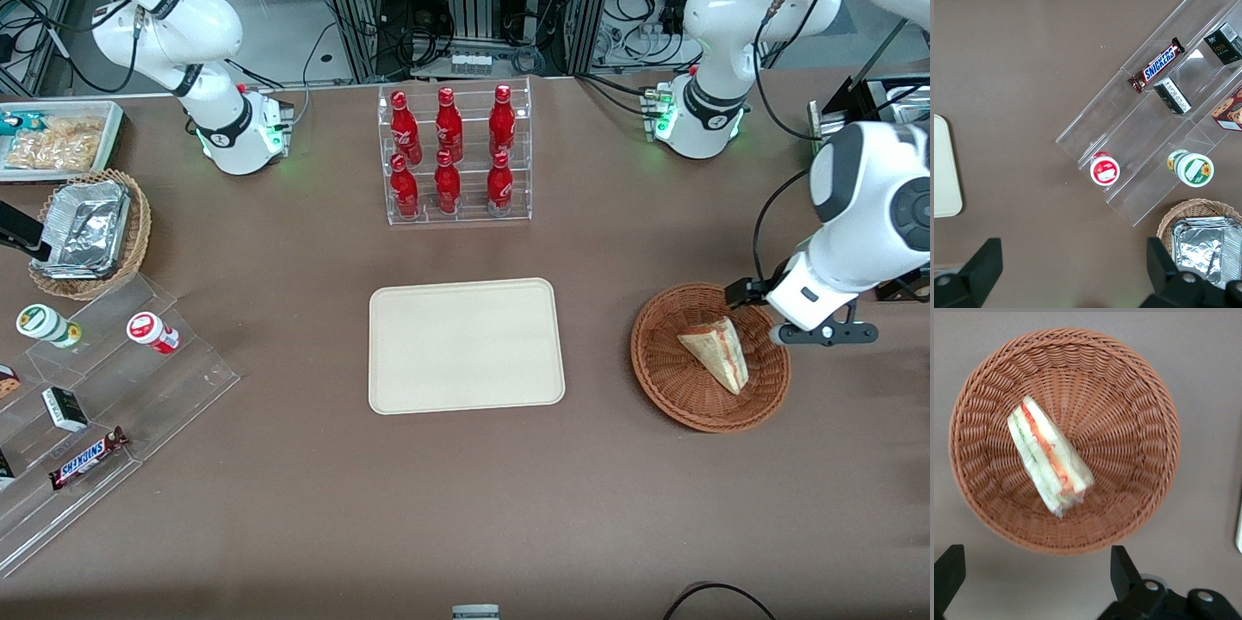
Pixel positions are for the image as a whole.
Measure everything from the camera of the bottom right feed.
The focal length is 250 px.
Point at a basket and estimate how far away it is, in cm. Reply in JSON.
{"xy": [1133, 408], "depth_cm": 33.9}
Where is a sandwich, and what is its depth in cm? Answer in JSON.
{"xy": [1047, 459], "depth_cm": 27.5}
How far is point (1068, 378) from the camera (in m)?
0.34
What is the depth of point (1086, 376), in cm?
33.4
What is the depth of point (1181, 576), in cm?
42.8
